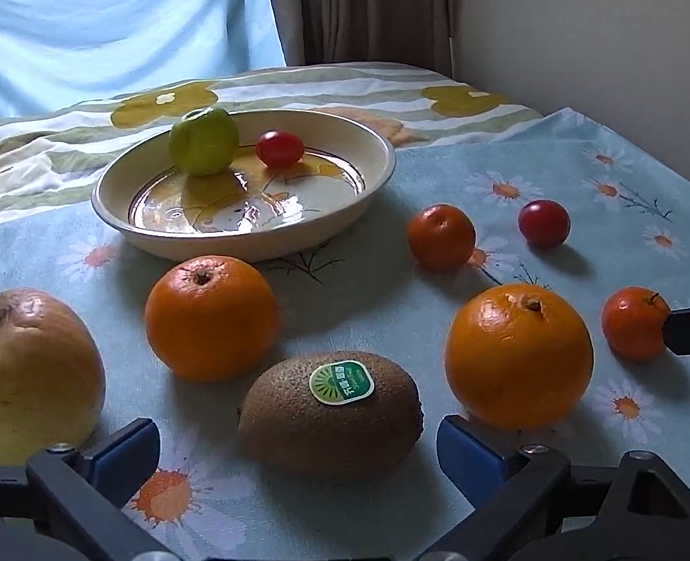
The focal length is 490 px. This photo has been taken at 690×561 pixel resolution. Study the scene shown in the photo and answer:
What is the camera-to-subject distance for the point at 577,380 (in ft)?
0.548

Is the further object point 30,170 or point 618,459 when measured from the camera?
point 30,170

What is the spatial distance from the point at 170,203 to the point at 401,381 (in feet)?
0.741

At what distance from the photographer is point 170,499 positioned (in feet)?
0.521

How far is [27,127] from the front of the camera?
97.2cm

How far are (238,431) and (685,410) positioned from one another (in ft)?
0.683

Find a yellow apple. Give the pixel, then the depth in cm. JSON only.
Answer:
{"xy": [21, 375], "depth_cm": 13.6}

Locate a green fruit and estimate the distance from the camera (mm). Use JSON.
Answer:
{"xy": [203, 142], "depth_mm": 322}

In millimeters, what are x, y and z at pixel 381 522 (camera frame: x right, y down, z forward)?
(14, 84, 155)

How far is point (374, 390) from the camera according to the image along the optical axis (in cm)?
15.8

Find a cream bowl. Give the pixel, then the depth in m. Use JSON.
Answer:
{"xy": [151, 233], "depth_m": 0.237}

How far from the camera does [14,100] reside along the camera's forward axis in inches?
50.44

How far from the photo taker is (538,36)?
1.056 meters

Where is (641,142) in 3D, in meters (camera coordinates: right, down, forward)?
(0.626, -0.296, 0.854)

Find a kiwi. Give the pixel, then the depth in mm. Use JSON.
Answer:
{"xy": [330, 423], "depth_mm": 152}

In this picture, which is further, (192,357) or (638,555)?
(192,357)

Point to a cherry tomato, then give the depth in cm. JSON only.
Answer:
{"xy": [279, 148], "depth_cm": 34.4}

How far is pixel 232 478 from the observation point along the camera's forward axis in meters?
0.168

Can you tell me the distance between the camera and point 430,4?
4.505 ft

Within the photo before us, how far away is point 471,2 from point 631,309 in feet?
4.554

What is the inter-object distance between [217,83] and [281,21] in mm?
458

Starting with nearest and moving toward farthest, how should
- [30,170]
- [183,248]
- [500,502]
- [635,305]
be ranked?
[500,502]
[635,305]
[183,248]
[30,170]
